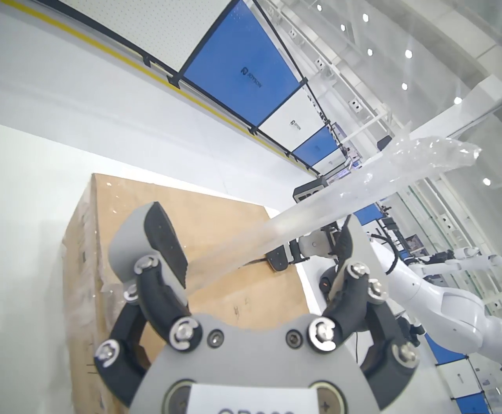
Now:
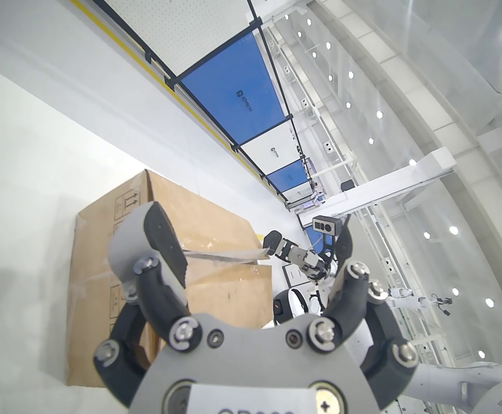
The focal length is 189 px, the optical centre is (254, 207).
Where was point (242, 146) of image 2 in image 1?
[260, 127]
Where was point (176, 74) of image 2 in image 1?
[177, 70]
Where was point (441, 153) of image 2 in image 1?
[490, 83]
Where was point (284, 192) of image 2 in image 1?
[314, 165]
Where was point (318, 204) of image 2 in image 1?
[354, 170]
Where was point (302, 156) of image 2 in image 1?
[326, 122]
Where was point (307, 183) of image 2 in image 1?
[338, 150]
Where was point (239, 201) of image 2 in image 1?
[267, 185]
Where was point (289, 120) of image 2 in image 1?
[305, 86]
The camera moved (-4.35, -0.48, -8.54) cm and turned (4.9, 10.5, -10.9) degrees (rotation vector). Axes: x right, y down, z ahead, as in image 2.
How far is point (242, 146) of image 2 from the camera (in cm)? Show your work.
In image 1: (260, 127)
Lens distortion: small
Corrected for the turn = (260, 127) rotated by (-4.9, -10.5, 10.9) degrees = (239, 144)
Shift in x = 239 - 242 = -3 px, too small to triangulate
Estimated depth ≈ 319.1 cm
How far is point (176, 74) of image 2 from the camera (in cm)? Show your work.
In image 1: (177, 70)
Lens distortion: too large to triangulate
Estimated depth ≈ 202.7 cm
